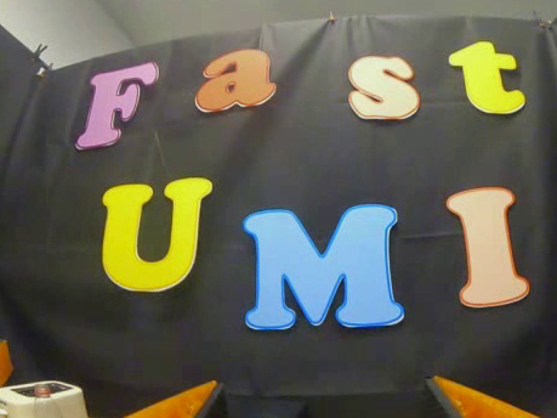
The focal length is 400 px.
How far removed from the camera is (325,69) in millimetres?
976

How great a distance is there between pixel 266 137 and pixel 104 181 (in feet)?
1.578

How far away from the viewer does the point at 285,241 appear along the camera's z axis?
835 mm

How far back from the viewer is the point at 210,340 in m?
0.815

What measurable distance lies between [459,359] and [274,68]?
932mm

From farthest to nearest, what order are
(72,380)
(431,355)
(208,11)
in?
(208,11) > (72,380) > (431,355)

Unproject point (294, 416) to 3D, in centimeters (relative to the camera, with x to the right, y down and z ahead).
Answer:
(1.7, 38.7, 55.9)

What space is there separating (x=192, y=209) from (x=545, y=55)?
110.6cm

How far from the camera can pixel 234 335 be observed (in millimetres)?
805

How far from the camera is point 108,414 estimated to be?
82.6 cm

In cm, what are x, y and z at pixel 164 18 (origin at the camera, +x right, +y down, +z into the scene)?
(-86.2, -155.4, 242.2)

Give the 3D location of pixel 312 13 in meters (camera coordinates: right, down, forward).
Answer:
(0.198, -1.540, 2.387)

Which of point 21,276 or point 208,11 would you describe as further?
point 208,11

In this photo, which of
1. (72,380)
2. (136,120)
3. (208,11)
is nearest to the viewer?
(72,380)

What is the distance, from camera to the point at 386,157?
33.41 inches

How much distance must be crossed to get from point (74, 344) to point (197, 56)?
101.4cm

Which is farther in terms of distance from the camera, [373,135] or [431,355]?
[373,135]

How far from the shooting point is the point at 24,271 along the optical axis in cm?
98.7

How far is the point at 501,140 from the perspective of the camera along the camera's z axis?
803mm

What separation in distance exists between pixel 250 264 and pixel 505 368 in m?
0.615

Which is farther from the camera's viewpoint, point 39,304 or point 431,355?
point 39,304

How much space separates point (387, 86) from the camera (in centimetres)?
91.3

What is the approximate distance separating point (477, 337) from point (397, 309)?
0.609 feet
